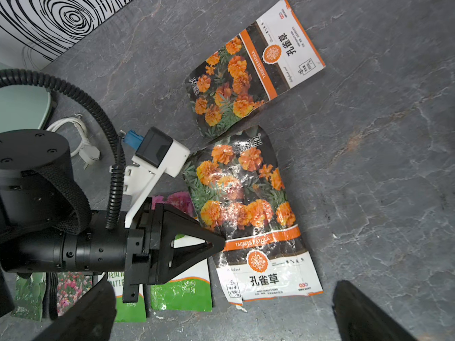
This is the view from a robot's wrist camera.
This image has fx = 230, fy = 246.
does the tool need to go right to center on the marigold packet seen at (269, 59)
yes
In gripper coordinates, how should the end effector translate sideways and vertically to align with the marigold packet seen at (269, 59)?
To center the marigold packet seen at (269, 59) on the tool axis, the gripper moves 54 mm right and 69 mm up.
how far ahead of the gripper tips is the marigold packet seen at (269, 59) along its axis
The marigold packet seen at (269, 59) is 253 mm ahead.
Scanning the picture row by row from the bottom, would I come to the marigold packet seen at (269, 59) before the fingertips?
No.
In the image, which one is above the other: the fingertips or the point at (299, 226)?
In the image, the point at (299, 226) is above the fingertips.
